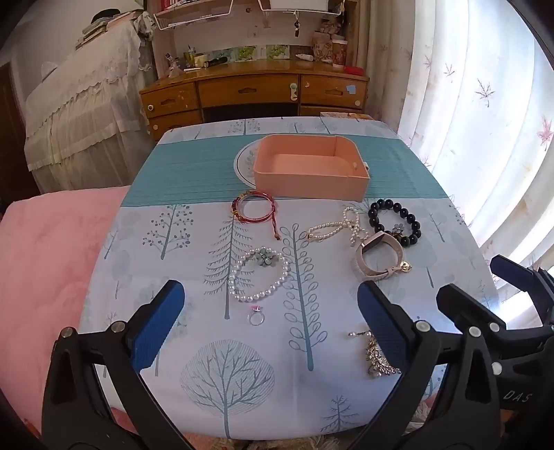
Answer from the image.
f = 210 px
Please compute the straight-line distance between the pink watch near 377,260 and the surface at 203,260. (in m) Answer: That's roughly 0.227 m.
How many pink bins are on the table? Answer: One
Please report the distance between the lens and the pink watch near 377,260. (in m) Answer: I'd say 0.251 m.
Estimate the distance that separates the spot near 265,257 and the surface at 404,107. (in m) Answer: My estimate is 0.790 m.
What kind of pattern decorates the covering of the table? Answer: Trees and leafy branches
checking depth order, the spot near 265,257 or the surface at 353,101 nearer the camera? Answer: The nearer one is the spot near 265,257.
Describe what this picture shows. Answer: Two black gripper fingers with blue pads reach over a table covered with a tree-patterned cloth, where several pieces of jewelry lie near a pink plastic bin.
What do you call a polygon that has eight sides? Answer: An octagon
